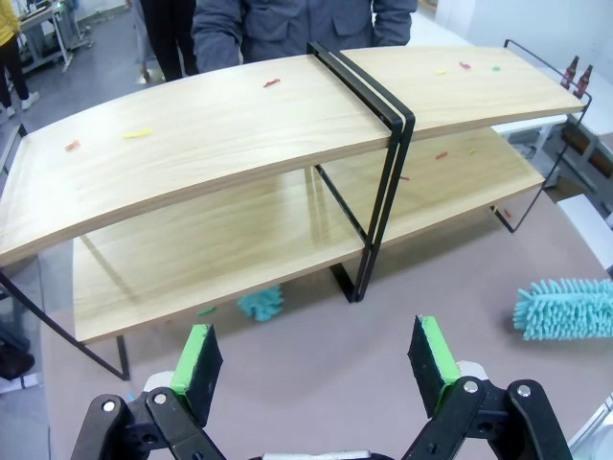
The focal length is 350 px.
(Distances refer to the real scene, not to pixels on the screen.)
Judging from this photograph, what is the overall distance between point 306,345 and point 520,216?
0.571 m

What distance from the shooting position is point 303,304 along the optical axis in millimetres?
576

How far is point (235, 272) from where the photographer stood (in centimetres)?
42.9

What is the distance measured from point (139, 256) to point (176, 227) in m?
0.068

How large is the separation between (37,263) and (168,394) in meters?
1.882

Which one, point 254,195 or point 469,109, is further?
point 254,195

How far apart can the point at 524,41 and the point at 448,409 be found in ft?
7.482

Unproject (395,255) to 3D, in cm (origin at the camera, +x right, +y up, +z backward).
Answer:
(16.6, -3.8, -63.9)

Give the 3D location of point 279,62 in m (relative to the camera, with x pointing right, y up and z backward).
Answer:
(-0.035, 0.217, -0.402)

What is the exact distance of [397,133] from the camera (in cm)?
30.3

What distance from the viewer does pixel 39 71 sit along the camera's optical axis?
2788 mm

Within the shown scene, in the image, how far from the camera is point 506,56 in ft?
1.578

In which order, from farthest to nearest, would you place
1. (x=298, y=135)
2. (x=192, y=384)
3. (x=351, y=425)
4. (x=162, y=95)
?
1. (x=351, y=425)
2. (x=162, y=95)
3. (x=298, y=135)
4. (x=192, y=384)

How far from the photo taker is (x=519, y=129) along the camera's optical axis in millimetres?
977

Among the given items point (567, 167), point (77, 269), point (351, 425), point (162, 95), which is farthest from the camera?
point (567, 167)

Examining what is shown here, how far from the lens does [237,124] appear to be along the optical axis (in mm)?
317

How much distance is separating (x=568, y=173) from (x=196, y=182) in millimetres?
2614

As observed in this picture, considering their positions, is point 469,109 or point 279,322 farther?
point 279,322

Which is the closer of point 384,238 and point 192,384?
point 192,384

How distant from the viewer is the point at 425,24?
1394 mm

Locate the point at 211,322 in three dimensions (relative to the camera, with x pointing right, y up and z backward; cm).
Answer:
(-15.9, -14.5, -55.1)

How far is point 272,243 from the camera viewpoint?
0.457 meters

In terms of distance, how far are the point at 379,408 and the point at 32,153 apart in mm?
579
